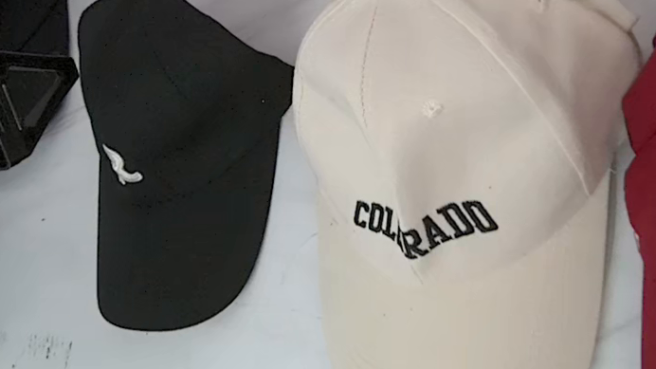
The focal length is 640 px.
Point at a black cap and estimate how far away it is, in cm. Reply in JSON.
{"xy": [187, 99], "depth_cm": 39.3}
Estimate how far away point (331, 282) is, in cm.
37.6
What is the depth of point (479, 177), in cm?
28.7
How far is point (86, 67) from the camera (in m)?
0.41
